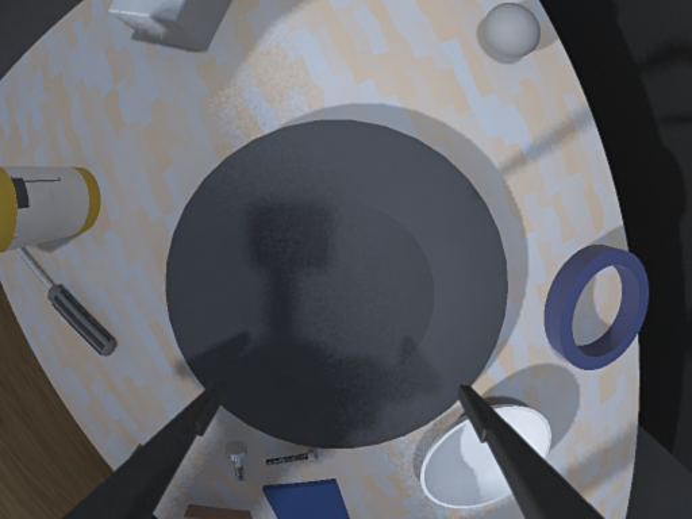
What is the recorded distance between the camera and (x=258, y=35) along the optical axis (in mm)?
205

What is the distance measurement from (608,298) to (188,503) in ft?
1.471

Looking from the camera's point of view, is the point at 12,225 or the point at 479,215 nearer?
the point at 12,225

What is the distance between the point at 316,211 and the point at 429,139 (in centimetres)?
8.8

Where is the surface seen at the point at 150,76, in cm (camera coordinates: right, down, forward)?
(-14.2, -13.3, 20.8)

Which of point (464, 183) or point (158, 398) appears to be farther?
point (158, 398)

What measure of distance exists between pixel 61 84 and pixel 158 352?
0.240 metres

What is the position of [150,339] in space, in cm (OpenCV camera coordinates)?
(-15.3, 6.3, 24.6)

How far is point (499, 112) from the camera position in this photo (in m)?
0.218

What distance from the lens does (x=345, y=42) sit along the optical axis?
208 millimetres

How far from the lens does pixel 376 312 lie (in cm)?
24.0

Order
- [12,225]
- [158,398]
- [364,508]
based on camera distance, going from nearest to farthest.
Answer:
[12,225] → [158,398] → [364,508]

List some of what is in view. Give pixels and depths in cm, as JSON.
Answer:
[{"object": "bottle", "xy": [45, 204], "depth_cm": 16.3}, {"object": "bowl", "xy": [472, 462], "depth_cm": 27.1}, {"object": "plate", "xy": [337, 283], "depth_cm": 23.5}, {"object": "bolt", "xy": [292, 458], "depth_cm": 26.0}, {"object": "ball", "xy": [512, 30], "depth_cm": 17.4}, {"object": "tile", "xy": [307, 500], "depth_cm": 27.3}]

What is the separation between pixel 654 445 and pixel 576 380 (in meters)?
2.149

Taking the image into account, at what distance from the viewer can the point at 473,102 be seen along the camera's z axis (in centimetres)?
21.7

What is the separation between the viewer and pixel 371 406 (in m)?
0.248

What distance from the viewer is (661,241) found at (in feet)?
1.450

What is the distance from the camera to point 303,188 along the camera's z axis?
0.721 ft
